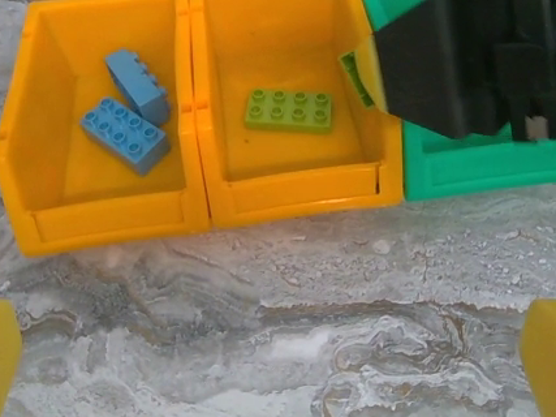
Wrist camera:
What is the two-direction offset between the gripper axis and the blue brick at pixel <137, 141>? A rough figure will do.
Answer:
4 inches left; 4 inches down
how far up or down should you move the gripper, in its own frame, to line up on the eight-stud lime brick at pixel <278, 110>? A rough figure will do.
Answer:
3 inches down
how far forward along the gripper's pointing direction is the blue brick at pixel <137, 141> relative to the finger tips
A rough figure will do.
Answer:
10 inches
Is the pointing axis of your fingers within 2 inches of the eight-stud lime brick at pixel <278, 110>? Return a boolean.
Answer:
false
